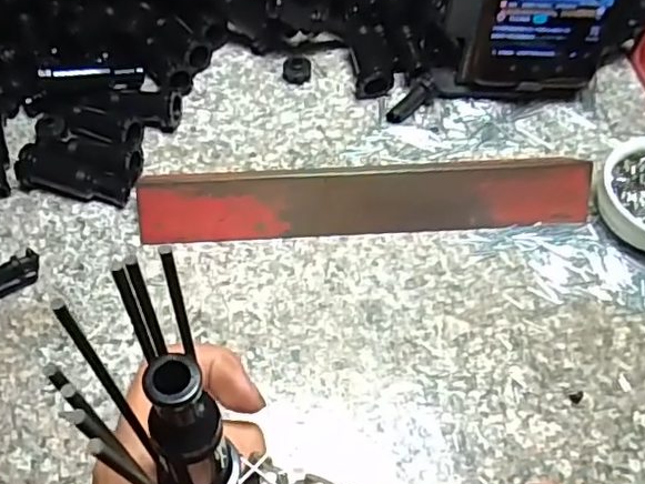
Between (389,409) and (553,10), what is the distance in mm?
261

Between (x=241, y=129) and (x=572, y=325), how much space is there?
23.2cm

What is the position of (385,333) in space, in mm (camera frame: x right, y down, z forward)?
(34, 50, 355)

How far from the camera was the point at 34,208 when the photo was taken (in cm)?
38.4

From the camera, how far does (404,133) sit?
0.44 m

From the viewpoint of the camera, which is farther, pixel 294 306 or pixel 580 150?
pixel 580 150

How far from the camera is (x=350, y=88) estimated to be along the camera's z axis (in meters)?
0.46

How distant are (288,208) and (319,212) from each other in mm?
19

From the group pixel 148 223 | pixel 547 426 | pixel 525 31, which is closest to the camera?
pixel 547 426

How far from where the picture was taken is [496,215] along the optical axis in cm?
40.1

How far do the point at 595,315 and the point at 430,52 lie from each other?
0.20 meters

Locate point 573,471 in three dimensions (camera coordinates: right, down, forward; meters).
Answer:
(0.121, 0.112, 0.322)

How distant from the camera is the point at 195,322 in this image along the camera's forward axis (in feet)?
1.15

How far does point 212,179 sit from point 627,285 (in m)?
0.24

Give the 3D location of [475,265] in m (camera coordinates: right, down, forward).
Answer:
(0.087, 0.014, 0.385)

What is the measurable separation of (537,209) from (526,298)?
60mm

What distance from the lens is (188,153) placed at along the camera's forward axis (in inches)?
16.39

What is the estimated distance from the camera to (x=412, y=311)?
36.4 centimetres

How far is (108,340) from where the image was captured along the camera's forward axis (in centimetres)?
34.0

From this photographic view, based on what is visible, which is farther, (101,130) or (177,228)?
(101,130)

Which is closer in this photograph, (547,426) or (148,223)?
(547,426)

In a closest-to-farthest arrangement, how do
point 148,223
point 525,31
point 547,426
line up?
1. point 547,426
2. point 148,223
3. point 525,31

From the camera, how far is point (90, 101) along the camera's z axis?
0.42m
